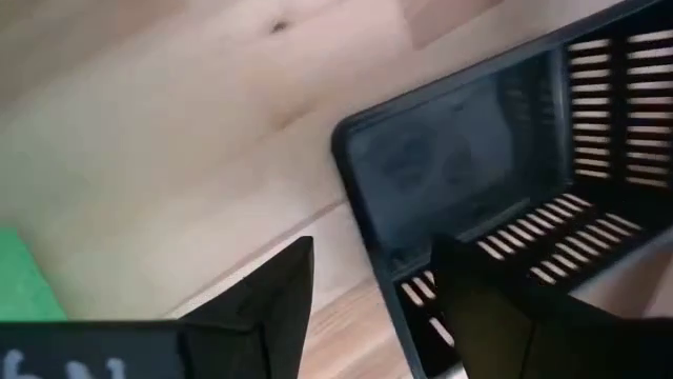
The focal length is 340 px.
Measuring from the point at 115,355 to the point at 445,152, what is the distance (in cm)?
16.2

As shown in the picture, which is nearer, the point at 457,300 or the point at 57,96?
the point at 457,300

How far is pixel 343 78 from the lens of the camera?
0.145 m

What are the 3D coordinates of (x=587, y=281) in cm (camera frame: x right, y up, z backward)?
(11.7, -4.2, -15.8)

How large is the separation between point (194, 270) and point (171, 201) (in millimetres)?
32

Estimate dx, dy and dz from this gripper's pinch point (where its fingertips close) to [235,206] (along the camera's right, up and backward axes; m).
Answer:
(-0.053, 0.012, -0.034)

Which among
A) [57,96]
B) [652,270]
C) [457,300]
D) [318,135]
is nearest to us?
[457,300]

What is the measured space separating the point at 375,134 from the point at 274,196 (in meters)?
0.054

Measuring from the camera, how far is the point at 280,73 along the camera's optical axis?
5.33 inches

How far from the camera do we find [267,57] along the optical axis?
0.433 ft

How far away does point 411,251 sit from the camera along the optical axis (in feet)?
0.601

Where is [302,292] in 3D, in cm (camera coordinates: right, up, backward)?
(-0.9, -2.5, -8.5)

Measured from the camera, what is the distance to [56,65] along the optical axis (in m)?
0.110

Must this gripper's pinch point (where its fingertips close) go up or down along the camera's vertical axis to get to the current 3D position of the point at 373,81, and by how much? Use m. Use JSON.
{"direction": "up", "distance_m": 0.067}

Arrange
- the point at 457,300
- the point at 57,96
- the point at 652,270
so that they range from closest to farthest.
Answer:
the point at 457,300
the point at 57,96
the point at 652,270

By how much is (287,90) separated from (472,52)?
0.305 ft

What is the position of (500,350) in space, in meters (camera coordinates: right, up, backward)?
(0.032, -0.032, -0.067)

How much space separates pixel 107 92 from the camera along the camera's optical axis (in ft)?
0.383

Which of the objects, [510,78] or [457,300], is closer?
[457,300]

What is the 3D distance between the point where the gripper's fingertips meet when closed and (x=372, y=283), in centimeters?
7.9

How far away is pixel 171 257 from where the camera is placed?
0.140 m

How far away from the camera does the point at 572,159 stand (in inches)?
8.00

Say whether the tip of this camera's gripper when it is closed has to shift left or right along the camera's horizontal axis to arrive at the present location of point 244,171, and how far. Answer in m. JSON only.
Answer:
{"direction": "left", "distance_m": 0.049}

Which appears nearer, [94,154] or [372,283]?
[94,154]

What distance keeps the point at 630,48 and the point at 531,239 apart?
10.3 cm

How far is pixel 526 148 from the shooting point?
191 millimetres
